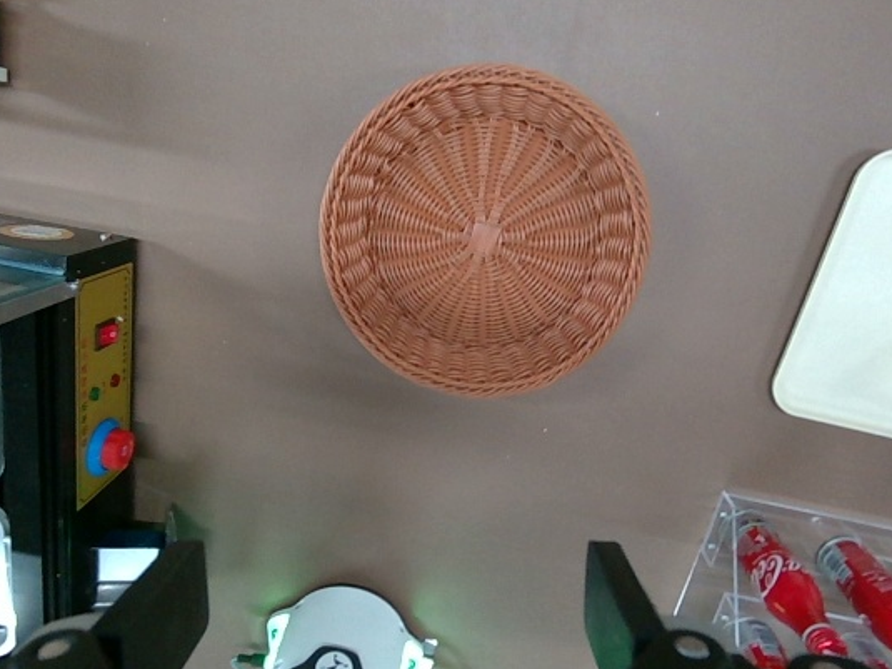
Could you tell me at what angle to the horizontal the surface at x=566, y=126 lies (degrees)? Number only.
55
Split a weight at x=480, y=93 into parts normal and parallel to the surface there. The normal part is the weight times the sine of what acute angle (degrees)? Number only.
36
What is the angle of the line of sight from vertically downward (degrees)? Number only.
17
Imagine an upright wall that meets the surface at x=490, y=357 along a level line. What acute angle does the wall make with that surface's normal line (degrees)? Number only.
52
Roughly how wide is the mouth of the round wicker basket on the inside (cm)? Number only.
27.5
